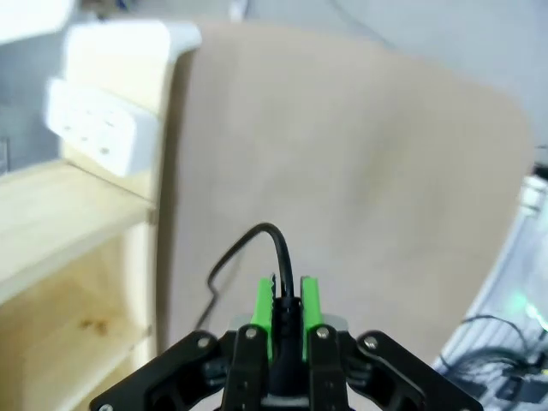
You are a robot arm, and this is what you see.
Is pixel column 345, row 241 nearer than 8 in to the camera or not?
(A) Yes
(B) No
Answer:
B
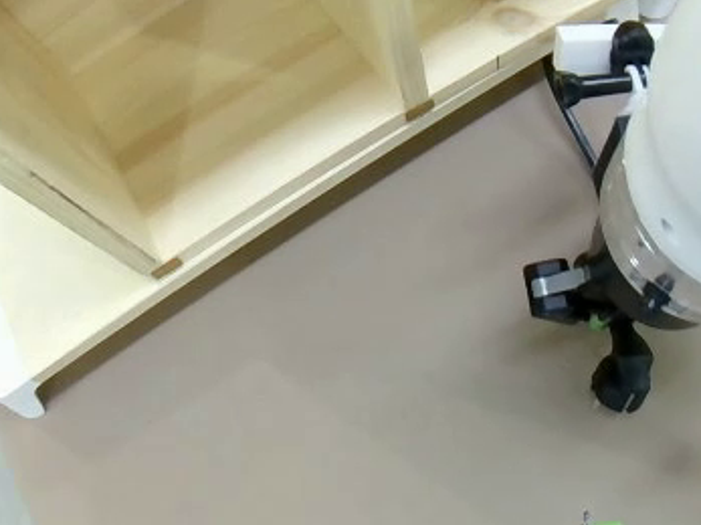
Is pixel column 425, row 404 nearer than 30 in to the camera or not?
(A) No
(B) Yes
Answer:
B
